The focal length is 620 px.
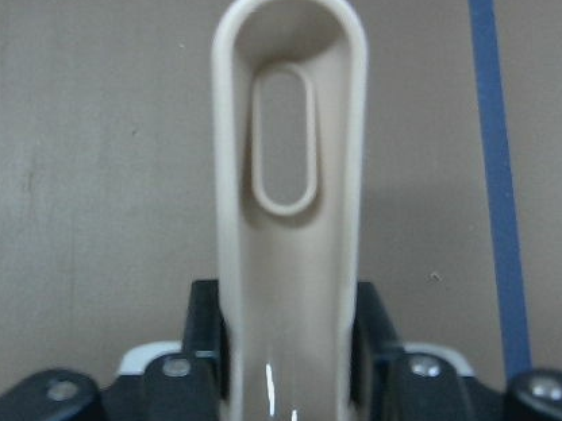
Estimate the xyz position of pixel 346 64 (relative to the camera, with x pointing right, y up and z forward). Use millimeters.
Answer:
(15, 34, 145)

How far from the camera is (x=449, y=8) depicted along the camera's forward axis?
0.822 ft

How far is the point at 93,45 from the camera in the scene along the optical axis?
24.0 cm

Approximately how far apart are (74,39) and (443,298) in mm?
172

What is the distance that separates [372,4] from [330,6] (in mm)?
122

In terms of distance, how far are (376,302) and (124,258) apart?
4.49 inches

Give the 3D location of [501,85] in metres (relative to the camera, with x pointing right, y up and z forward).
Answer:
(0.085, 0.049, 0.247)

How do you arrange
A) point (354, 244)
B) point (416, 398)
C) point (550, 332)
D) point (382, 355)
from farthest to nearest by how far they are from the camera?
point (550, 332), point (354, 244), point (382, 355), point (416, 398)

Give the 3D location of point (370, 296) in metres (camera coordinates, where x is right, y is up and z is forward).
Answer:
(0.021, -0.020, 0.149)

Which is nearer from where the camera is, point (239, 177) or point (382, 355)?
point (382, 355)

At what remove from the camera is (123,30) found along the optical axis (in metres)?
0.242

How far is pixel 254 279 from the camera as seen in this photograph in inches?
6.29

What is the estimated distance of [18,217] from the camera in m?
0.228

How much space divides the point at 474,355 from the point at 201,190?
11.4 centimetres

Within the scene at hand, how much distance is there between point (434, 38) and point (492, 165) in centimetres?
5.5

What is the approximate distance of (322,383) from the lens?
15.8 centimetres

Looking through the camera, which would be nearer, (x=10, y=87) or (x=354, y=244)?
(x=354, y=244)

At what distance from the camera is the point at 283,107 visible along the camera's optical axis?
23.8 cm

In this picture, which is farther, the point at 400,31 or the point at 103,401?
the point at 400,31

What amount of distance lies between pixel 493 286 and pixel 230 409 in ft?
0.422

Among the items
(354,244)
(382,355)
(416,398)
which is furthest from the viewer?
(354,244)

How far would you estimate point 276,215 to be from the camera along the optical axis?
0.531ft

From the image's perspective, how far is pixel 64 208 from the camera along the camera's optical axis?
23.0 cm
